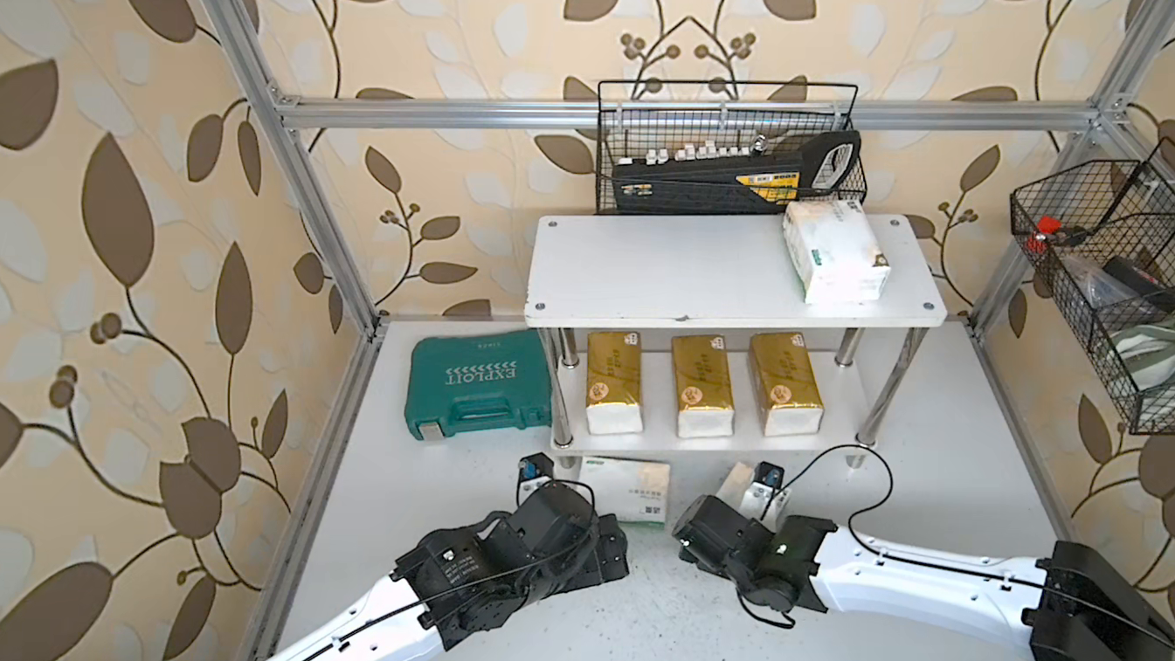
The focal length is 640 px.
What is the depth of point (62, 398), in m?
0.62
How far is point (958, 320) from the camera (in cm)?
125.4
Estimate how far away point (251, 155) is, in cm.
92.4
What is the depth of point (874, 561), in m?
0.55
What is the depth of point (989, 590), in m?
0.48
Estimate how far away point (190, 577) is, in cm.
79.5
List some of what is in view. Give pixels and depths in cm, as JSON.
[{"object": "gold tissue pack", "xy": [790, 399], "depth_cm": 93.3}, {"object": "black yellow tool box", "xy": [755, 175], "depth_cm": 82.7}, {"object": "aluminium cage frame", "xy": [305, 126], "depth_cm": 96.6}, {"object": "green plastic tool case", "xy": [482, 381], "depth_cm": 107.0}, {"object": "white two-tier shelf", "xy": [663, 278], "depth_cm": 79.6}]
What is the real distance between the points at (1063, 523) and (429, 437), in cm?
101.9
